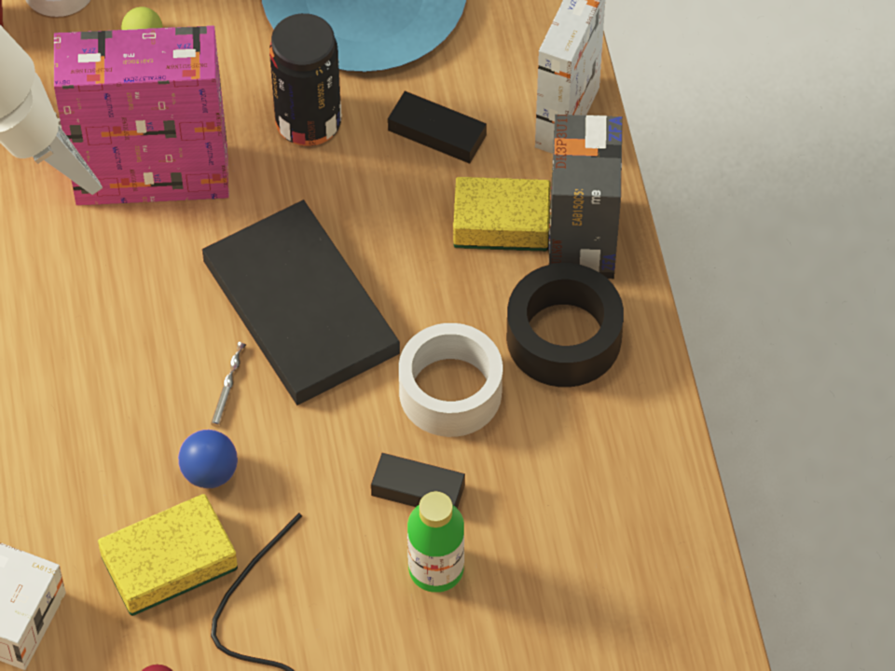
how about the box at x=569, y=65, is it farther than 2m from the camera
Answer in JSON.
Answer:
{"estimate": true}
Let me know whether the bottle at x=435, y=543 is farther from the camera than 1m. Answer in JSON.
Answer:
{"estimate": true}
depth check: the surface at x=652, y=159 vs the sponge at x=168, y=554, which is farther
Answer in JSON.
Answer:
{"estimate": "surface at x=652, y=159"}
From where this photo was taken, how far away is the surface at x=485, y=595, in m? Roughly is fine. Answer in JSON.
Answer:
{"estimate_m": 3.0}
